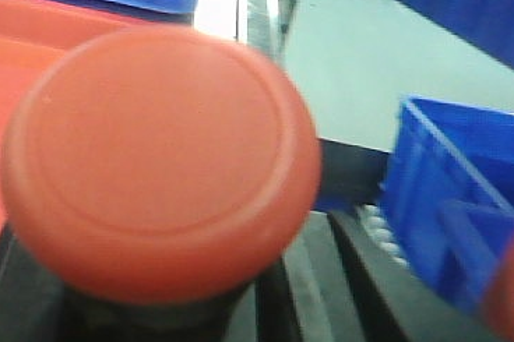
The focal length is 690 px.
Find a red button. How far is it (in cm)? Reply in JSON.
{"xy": [158, 165], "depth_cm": 7.9}
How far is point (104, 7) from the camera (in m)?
0.599
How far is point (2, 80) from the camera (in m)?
0.468
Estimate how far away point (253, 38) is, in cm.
56.2
